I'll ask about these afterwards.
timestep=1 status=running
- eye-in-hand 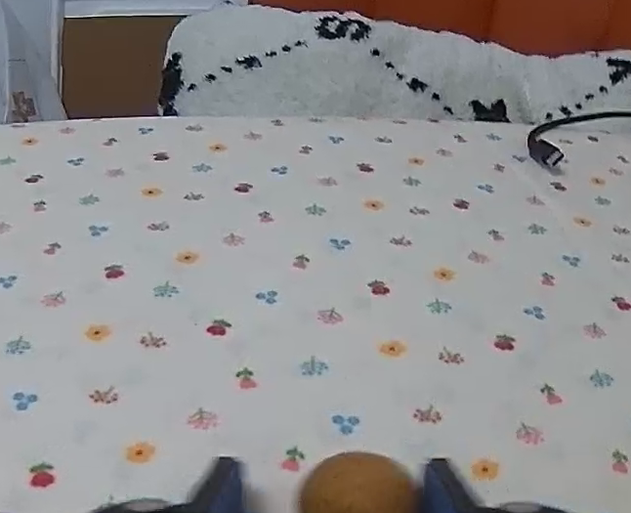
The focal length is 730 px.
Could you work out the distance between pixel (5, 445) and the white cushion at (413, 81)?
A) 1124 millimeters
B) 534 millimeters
B
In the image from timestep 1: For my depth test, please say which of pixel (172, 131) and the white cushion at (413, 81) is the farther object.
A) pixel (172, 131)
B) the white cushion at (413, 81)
B
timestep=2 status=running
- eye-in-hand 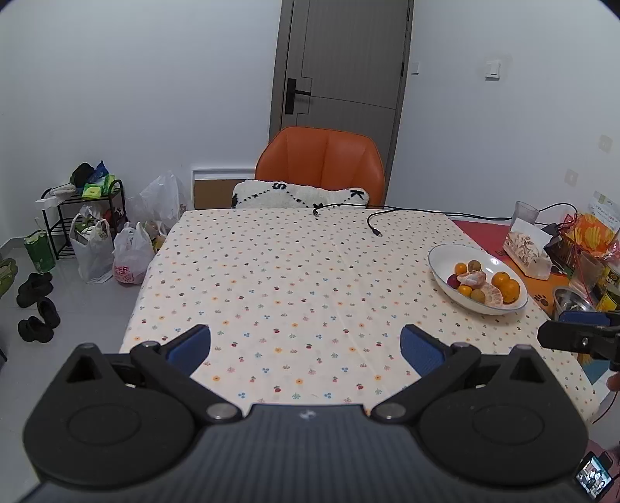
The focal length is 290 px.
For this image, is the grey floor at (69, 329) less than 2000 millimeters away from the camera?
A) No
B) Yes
B
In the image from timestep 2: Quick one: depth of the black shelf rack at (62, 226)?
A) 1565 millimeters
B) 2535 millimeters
A
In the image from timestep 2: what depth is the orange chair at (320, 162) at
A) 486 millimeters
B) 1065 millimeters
B
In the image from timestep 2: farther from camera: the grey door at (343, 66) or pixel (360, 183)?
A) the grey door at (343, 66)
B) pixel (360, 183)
A
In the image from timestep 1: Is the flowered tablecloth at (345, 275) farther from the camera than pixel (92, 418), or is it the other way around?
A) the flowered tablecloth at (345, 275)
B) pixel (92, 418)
A
